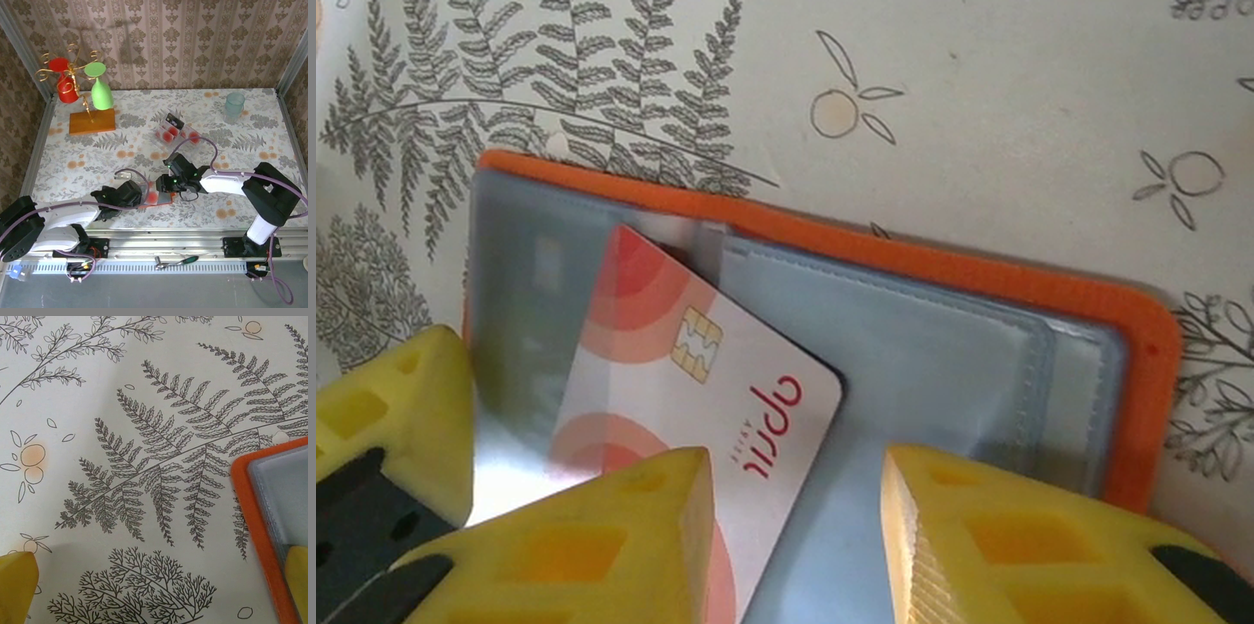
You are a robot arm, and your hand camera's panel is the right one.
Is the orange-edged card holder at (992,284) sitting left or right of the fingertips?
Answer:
For alignment with the orange-edged card holder at (992,284), the direction of travel is right.
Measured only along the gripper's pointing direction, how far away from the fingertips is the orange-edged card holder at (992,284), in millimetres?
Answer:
The remaining forward travel before the fingers are even with the orange-edged card holder at (992,284) is 15 mm.
